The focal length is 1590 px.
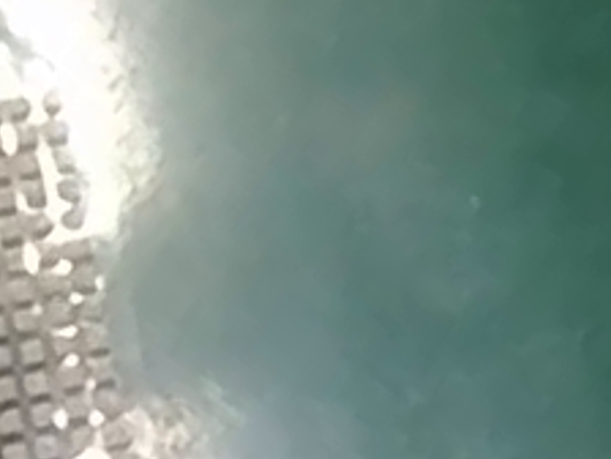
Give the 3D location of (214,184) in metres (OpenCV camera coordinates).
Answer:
(-0.017, -0.008, 0.297)

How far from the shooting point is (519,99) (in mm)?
304

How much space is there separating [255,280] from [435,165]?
0.040m

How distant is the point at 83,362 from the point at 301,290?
0.042m

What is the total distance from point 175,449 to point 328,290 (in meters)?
0.041

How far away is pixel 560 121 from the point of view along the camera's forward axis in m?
0.303

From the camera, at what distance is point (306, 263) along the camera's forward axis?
0.965 ft

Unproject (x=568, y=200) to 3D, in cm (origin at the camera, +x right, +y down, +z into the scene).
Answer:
(4.8, -0.5, 30.0)

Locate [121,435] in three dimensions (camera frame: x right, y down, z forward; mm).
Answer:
(-33, 37, 281)

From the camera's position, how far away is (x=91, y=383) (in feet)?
0.932

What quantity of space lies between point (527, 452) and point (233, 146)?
7.8cm

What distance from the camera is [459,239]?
11.72 inches

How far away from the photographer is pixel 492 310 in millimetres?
294

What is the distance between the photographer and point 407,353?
290 mm

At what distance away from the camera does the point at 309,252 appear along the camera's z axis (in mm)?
295

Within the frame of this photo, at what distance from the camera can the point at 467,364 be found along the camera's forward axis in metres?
0.290
